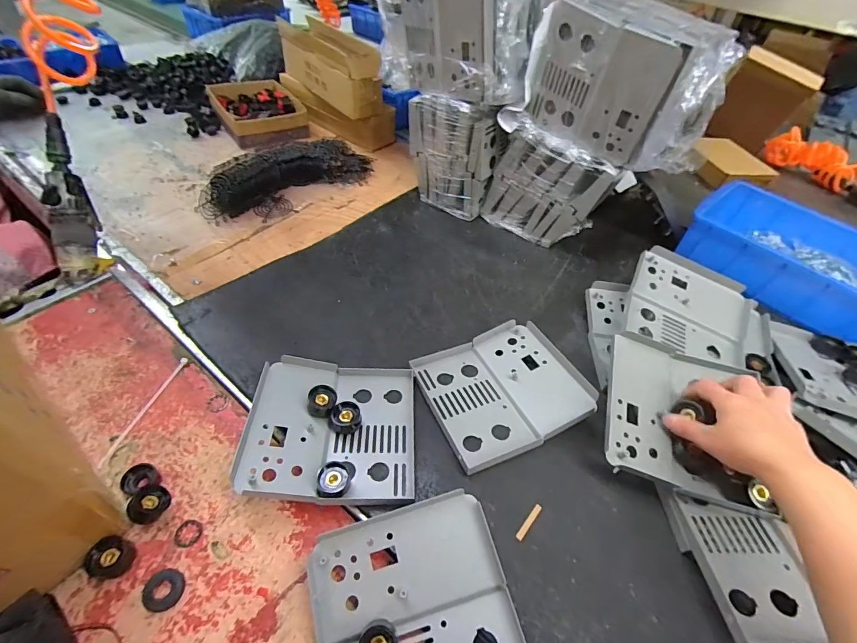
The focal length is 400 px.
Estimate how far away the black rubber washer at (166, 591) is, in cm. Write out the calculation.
Opposite edges: (164, 569), (164, 612)
True span parallel to the image plane ~ 3.8 cm
Span in pixels = 612 - 569 = 43 px
Depth = focal length * true span / span in pixels = 400 * 3.8 / 43 = 35.3 cm
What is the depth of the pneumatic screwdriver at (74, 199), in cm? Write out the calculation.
Opposite edges: (45, 115), (88, 278)
True span parallel to the image plane ~ 23.0 cm
Span in pixels = sqrt((88 - 45)**2 + (278 - 115)**2) = 169 px
Depth = focal length * true span / span in pixels = 400 * 23.0 / 169 = 54.4 cm
